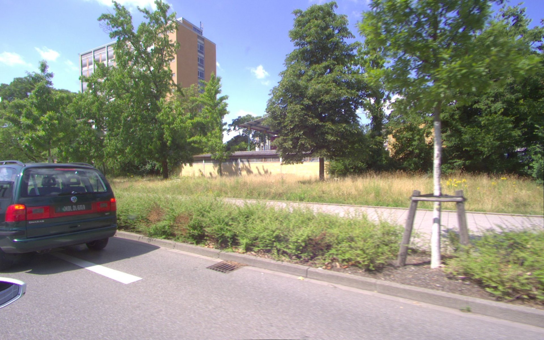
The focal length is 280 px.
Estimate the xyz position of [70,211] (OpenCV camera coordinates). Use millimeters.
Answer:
(-3473, 594, 4775)

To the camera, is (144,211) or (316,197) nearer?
(144,211)

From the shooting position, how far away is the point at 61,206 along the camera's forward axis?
15.3 feet

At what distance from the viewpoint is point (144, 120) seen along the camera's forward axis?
23577 millimetres

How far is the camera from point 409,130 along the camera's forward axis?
20.9 metres

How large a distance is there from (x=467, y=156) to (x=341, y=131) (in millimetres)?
10112

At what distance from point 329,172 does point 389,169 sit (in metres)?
5.48

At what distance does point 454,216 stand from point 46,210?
9.70 meters

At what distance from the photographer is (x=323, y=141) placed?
15.8 m

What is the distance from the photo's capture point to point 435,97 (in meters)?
3.88

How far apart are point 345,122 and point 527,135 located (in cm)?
1158

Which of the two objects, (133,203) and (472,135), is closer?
(133,203)

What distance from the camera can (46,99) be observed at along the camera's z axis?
36.9ft

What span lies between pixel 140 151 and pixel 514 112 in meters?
26.3

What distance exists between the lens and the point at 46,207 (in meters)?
4.67

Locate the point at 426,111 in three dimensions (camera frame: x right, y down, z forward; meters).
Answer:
(2.76, -1.10, 4.98)

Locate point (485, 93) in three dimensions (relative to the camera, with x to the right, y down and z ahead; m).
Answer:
(2.84, -1.05, 3.71)

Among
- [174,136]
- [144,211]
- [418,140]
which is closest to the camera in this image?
[144,211]

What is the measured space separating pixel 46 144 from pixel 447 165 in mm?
21974

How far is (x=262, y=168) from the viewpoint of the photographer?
30567 millimetres

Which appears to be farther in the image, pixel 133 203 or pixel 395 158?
pixel 395 158

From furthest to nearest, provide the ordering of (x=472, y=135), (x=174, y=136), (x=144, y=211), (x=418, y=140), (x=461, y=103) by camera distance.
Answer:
(x=174, y=136), (x=418, y=140), (x=472, y=135), (x=144, y=211), (x=461, y=103)

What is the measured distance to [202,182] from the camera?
16754 millimetres
